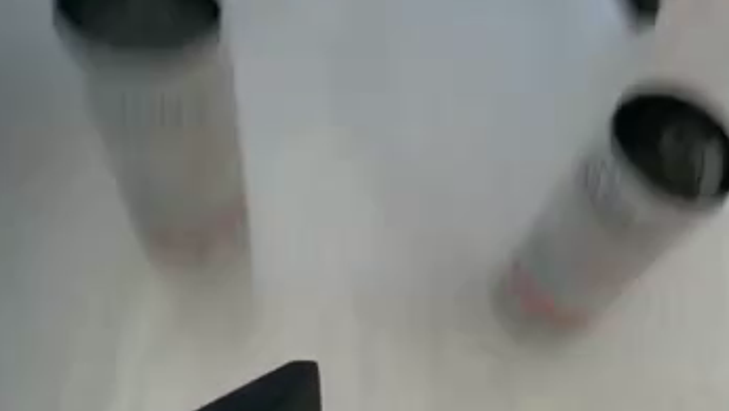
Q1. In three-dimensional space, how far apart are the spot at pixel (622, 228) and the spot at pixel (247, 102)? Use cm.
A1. 24.9

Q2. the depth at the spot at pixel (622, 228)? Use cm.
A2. 26.1

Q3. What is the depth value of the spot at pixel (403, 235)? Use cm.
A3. 39.7

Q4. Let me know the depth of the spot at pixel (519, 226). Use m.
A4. 0.409

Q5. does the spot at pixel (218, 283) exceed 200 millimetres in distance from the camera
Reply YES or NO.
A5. YES

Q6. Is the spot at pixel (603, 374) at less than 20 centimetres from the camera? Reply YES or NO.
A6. NO

